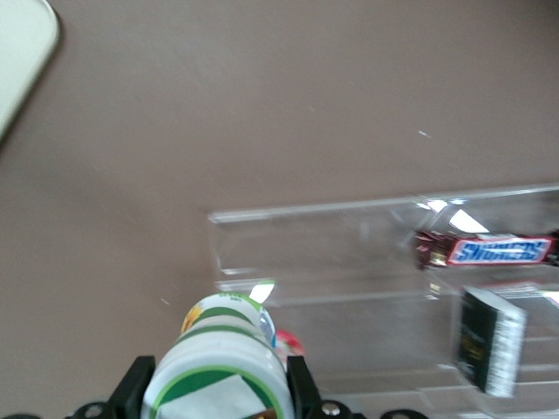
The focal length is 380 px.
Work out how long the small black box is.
78 millimetres.

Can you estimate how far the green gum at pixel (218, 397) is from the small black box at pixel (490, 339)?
266 millimetres.

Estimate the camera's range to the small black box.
299 millimetres.

